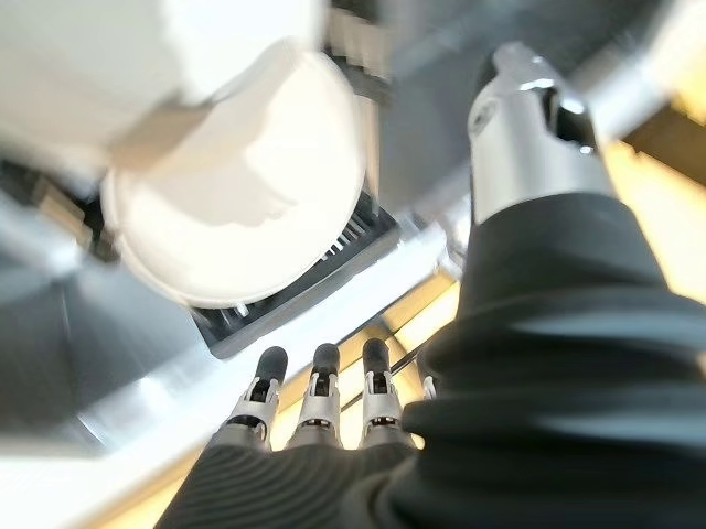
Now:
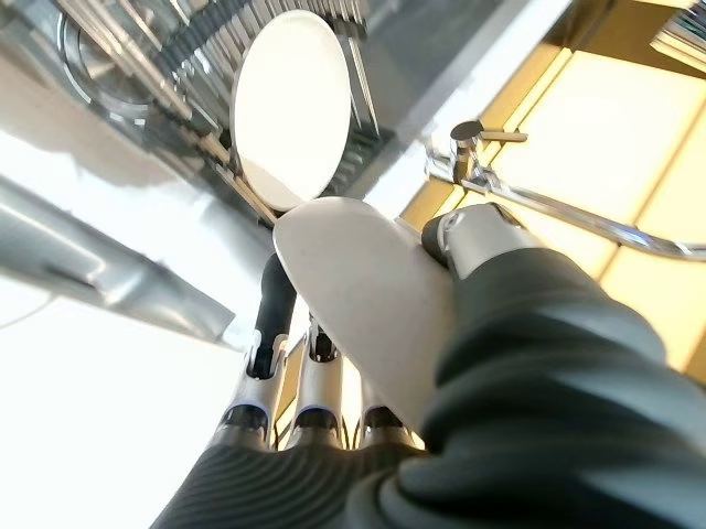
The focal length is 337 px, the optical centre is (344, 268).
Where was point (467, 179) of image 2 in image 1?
hidden
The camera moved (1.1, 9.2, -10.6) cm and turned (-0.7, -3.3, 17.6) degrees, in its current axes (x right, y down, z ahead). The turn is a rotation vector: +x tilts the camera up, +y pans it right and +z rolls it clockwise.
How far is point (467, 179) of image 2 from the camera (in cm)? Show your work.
Same point in image 1: hidden, so can't triangulate
Estimated depth ≈ 42.5 cm
